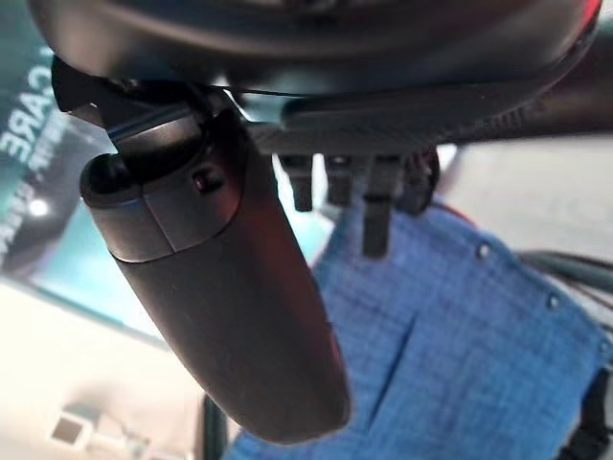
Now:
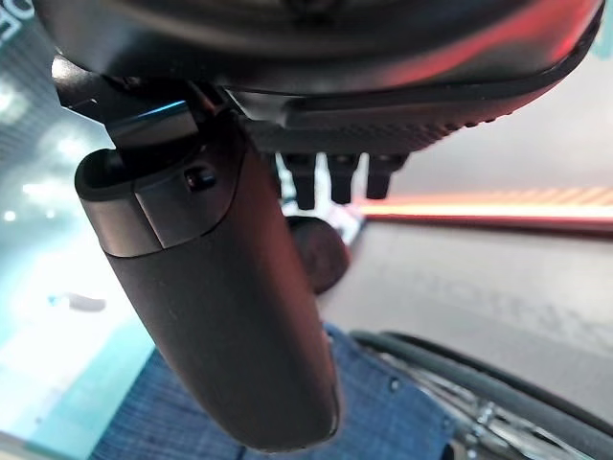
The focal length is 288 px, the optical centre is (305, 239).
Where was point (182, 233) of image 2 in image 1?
on the gripper
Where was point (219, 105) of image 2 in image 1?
on the gripper
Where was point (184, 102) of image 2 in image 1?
on the gripper
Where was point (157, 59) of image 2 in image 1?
on the gripper
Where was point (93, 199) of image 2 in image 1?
on the gripper
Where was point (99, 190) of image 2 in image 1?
on the gripper
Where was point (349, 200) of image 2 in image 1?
on the gripper
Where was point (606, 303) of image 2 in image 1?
out of view
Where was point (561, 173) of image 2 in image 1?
out of view
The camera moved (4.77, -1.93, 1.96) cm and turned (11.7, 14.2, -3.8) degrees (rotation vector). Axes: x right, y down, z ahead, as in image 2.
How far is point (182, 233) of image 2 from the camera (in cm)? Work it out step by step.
Same point in image 1: it moves with the camera, so can't triangulate
Depth by eye ~ 6.3 cm
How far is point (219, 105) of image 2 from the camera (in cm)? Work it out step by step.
Same point in image 1: it moves with the camera, so can't triangulate
Depth by eye ~ 6.0 cm
